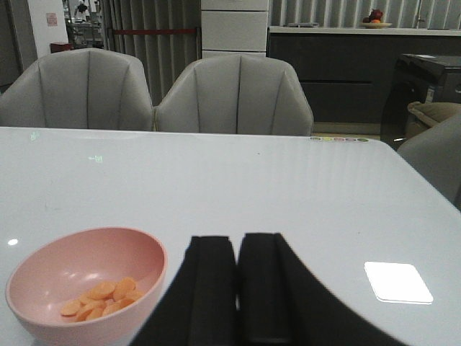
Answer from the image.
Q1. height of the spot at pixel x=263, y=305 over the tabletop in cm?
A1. It's 20.9cm up.

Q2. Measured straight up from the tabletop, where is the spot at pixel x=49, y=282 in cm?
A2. Its height is 4.6cm.

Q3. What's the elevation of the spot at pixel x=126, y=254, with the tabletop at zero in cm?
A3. It's 3.7cm up.

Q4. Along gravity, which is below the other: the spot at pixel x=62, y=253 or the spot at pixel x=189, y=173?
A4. The spot at pixel x=189, y=173 is lower.

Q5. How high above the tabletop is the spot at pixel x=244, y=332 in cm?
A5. Its height is 20.8cm.

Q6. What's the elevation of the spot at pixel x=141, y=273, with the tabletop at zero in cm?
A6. It's 2.2cm up.

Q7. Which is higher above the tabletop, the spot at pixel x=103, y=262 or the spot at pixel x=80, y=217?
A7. The spot at pixel x=103, y=262 is higher.

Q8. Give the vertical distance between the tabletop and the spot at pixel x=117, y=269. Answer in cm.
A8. Its height is 2.4cm.

